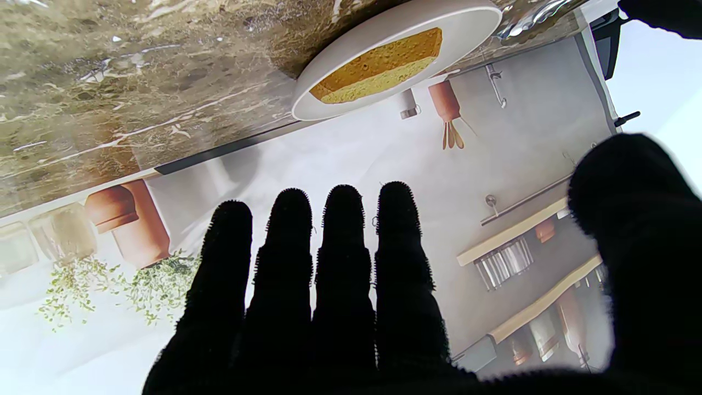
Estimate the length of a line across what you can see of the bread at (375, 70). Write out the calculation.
Physical size: about 16.5 cm
Edge pixels: (312, 95), (440, 46)
Apparent size = sqrt((440 - 312)^2 + (95 - 46)^2) = 137 px
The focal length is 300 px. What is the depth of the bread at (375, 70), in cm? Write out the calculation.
Depth = focal length * physical size / apparent size = 300 * 16.5 / 137 = 36.1 cm
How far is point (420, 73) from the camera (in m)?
0.426
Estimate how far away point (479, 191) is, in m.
0.785
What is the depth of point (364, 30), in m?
0.255
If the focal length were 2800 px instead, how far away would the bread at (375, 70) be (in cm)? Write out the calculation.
Depth = focal length * physical size / apparent size = 2800 * 16.5 / 137 = 337.2 cm
